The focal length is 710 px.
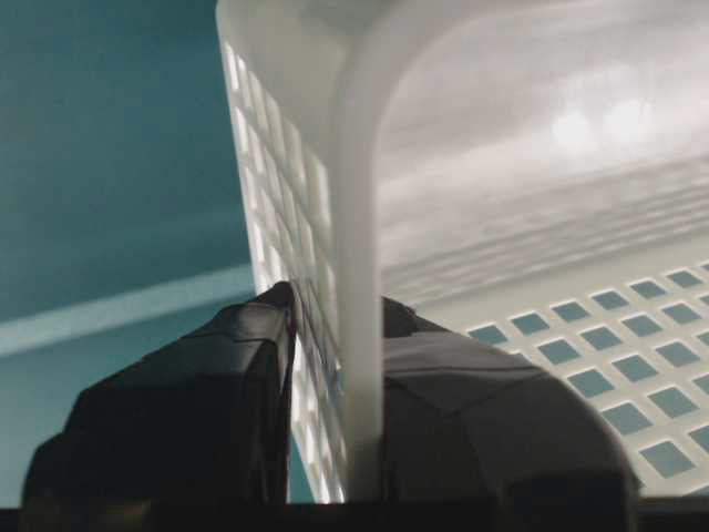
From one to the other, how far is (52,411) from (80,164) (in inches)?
4.13

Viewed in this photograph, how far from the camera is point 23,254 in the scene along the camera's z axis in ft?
0.820

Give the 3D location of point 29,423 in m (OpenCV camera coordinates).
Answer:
(-0.121, 0.065, 0.278)

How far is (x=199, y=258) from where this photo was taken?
10.33 inches

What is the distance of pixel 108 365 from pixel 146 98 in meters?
0.110

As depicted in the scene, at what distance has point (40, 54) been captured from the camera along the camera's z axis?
0.717 feet

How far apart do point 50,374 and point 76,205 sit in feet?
0.237

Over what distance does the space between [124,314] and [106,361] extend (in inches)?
0.95

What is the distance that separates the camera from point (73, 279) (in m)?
0.258

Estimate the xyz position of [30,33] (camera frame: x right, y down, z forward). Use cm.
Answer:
(-9.3, -6.9, 21.4)

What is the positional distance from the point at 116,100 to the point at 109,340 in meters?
0.096

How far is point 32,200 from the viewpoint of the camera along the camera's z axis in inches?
9.52

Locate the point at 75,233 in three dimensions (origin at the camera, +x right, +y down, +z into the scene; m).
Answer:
(-0.092, -0.009, 0.249)

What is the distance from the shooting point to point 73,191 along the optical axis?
0.794 feet

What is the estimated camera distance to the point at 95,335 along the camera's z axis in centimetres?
27.0

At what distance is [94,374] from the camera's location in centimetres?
27.8

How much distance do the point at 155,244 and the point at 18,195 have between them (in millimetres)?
49

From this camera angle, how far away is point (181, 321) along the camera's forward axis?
274 millimetres
